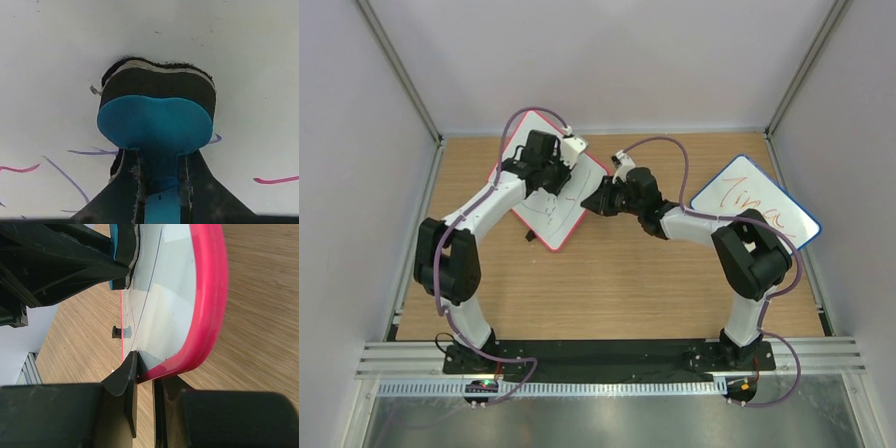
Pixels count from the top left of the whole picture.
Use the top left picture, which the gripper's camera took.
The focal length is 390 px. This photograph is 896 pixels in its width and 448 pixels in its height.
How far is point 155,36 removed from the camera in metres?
0.123

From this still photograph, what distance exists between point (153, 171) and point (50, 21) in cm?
5.9

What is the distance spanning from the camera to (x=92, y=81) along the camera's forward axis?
139 mm

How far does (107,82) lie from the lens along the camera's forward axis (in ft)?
0.417

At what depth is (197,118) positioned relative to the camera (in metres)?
0.117

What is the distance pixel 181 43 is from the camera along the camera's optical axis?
12.4 centimetres

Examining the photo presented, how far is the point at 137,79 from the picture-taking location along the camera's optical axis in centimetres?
11.9

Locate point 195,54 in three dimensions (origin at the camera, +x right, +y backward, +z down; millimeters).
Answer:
(15, -126, -19)

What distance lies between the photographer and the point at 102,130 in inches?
4.89

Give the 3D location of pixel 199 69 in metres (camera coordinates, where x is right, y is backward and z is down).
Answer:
(0.017, -0.130, -0.014)

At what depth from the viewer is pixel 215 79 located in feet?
0.437
